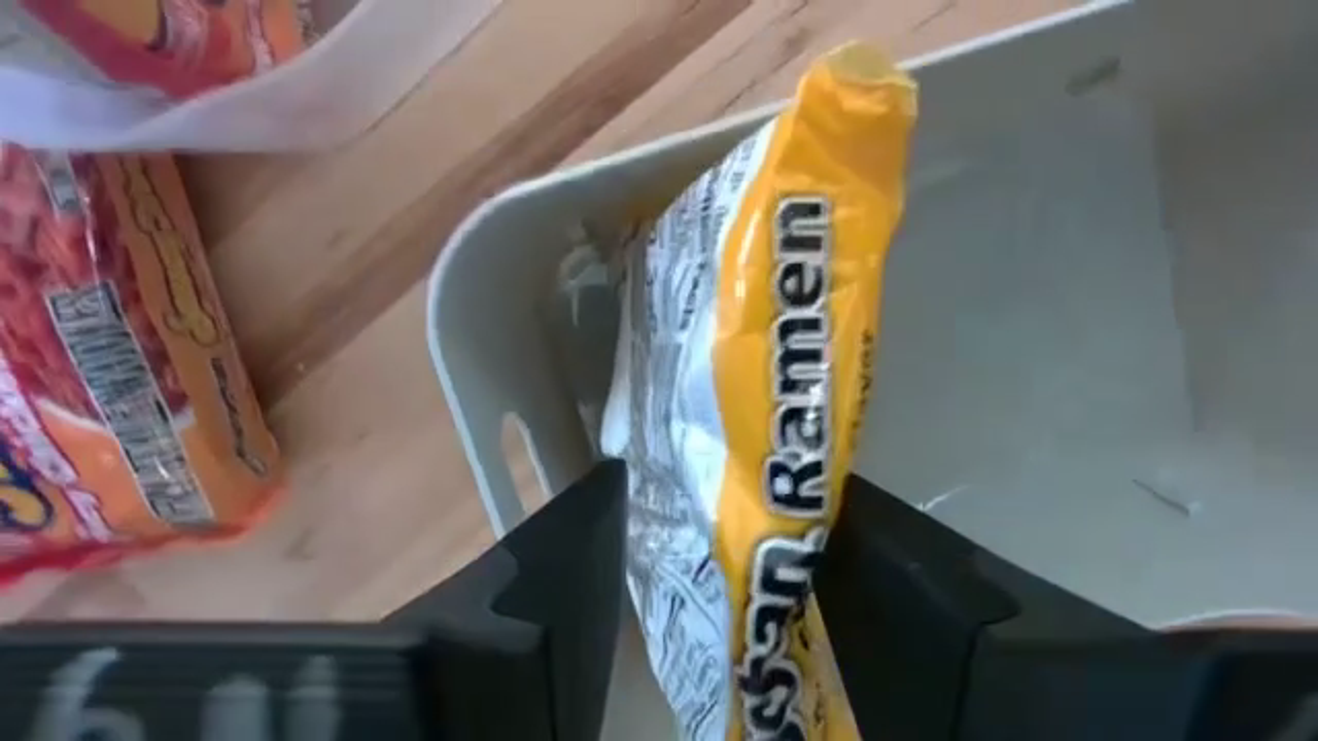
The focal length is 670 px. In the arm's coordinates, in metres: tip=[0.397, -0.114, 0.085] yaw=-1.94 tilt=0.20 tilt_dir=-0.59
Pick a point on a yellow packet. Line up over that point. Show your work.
Yellow packet: at (773, 390)
Spot straight below the gripper: (725, 492)
Gap right in the image ≈ 0.001 m
Gap up in the image ≈ 0.023 m
Image right, in the arm's axes = (cos(yaw), sin(yaw)) = (cos(-1.94), sin(-1.94)) = (-0.361, -0.933)
Image up, in the arm's axes = (-sin(yaw), cos(yaw)) = (0.933, -0.361)
Move = gap right × image right + gap up × image up = 0.001 × (-0.361, -0.933) + 0.023 × (0.933, -0.361) = (0.021, -0.009) m
Target = tip + move = (0.397, -0.114) + (0.021, -0.009) = (0.418, -0.123) m
Length of the move = √(0.021² + (-0.009)²) = 0.023 m
Lined up already (within 0.02 m)? 0.023 ≥ 0.02, so no
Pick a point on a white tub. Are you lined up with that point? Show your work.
White tub: at (1073, 350)
Spot straight below the gripper: (725, 492)
Gap right in the image ≈ 0.116 m
Gap up in the image ≈ 0.012 m
Image right, in the arm's axes = (cos(yaw), sin(yaw)) = (cos(-1.94), sin(-1.94)) = (-0.361, -0.933)
Image up, in the arm's axes = (-sin(yaw), cos(yaw)) = (0.933, -0.361)
Move = gap right × image right + gap up × image up = 0.116 × (-0.361, -0.933) + 0.012 × (0.933, -0.361) = (-0.031, -0.113) m
Target = tip + move = (0.397, -0.114) + (-0.031, -0.113) = (0.366, -0.227) m
Length of the move = √((-0.031)² + (-0.113)²) = 0.117 m
Lined up (within 0.02 m)? 0.117 ≥ 0.02, so no
